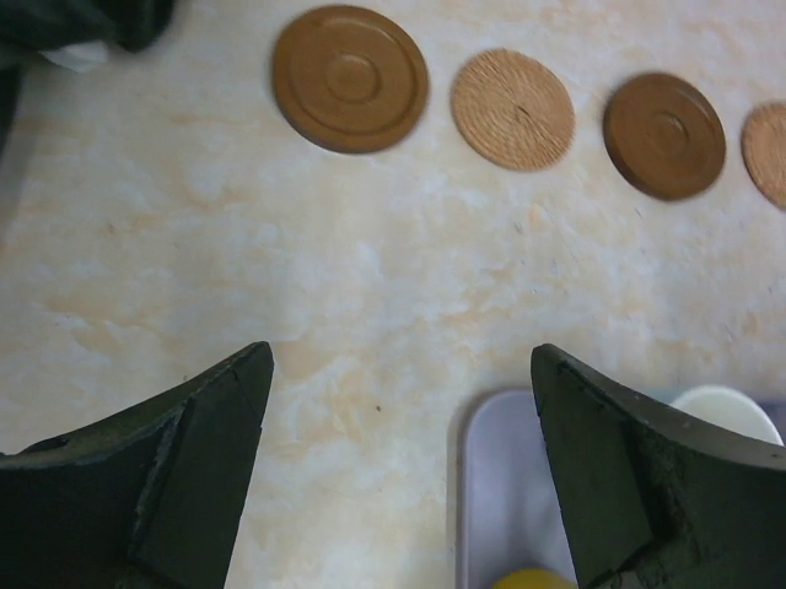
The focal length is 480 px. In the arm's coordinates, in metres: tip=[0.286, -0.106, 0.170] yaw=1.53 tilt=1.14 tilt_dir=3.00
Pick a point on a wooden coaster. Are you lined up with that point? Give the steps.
Wooden coaster: pixel (350, 76)
Going straight down, the gripper lands at: (348, 389)
Error right in the image ~ -0.007 m
Error up in the image ~ 0.212 m
Image right, in the arm's axes = (cos(yaw), sin(yaw)) = (cos(1.53), sin(1.53)) = (0.041, 0.999)
Image up, in the arm's axes = (-sin(yaw), cos(yaw)) = (-0.999, 0.041)
Move = error right * image right + error up * image up = -0.007 * (0.041, 0.999) + 0.212 * (-0.999, 0.041) = (-0.212, 0.002) m
New position = tip + move = (0.286, -0.106) + (-0.212, 0.002) = (0.074, -0.104) m
Length of the move = sqrt((-0.212)**2 + 0.002**2) = 0.212 m
Lined up (within 0.02 m)? 0.212 >= 0.02, so no
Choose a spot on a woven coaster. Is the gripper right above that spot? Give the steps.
Woven coaster: pixel (765, 125)
Going straight down, the gripper lands at: (348, 389)
Error right in the image ~ 0.356 m
Error up in the image ~ 0.232 m
Image right, in the arm's axes = (cos(yaw), sin(yaw)) = (cos(1.53), sin(1.53)) = (0.041, 0.999)
Image up, in the arm's axes = (-sin(yaw), cos(yaw)) = (-0.999, 0.041)
Move = error right * image right + error up * image up = 0.356 * (0.041, 0.999) + 0.232 * (-0.999, 0.041) = (-0.217, 0.365) m
New position = tip + move = (0.286, -0.106) + (-0.217, 0.365) = (0.069, 0.259) m
Length of the move = sqrt((-0.217)**2 + 0.365**2) = 0.425 m
Lined up (within 0.02 m)? 0.425 >= 0.02, so no
